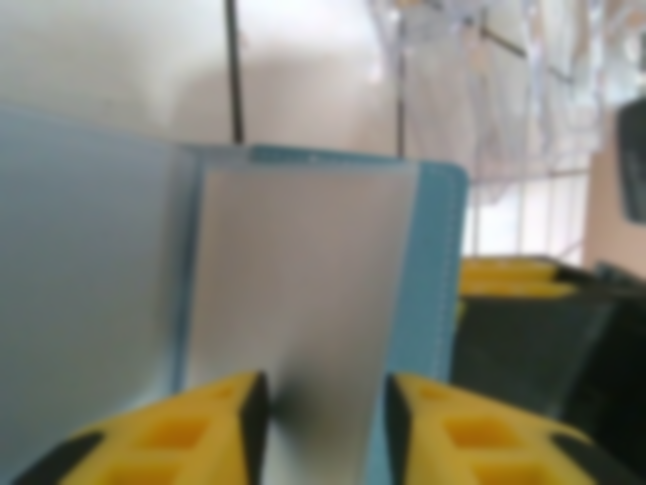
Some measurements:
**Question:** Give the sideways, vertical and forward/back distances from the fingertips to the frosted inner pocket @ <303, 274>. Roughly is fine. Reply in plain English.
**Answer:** To bring the fingertips to the frosted inner pocket @ <303, 274>, the gripper must move 0.01 m left, 0.03 m up and 0.01 m forward.

